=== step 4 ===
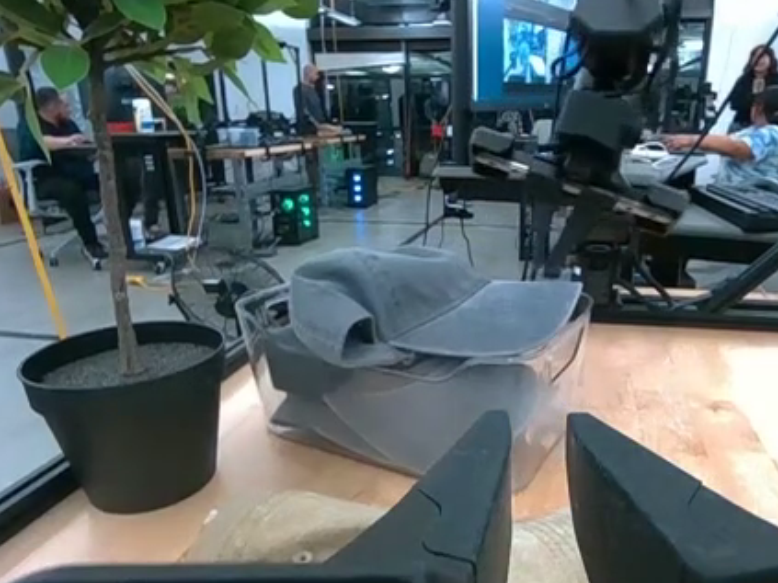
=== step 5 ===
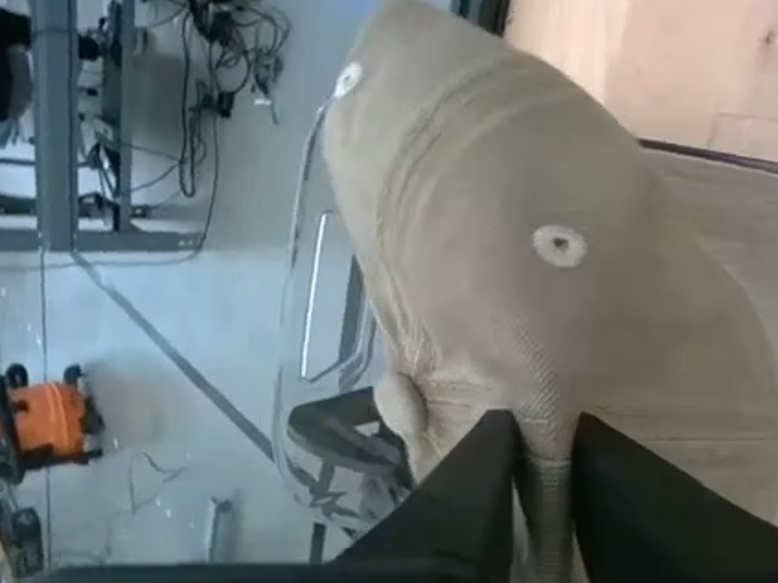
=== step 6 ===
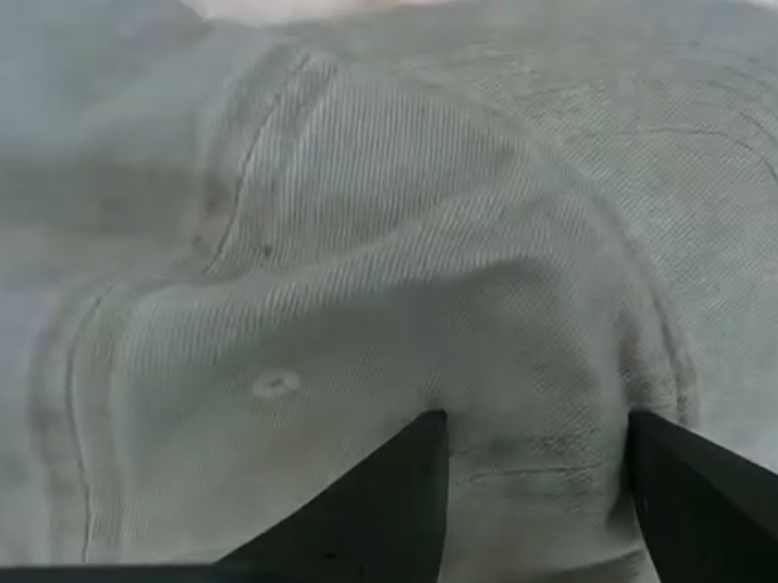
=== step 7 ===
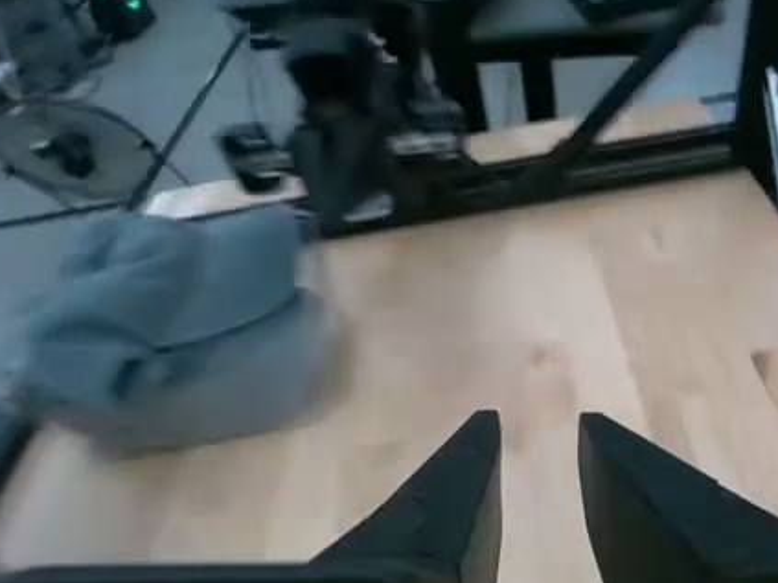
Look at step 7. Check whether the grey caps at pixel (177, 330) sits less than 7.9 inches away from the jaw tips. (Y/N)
N.

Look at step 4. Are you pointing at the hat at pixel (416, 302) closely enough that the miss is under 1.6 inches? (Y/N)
N.

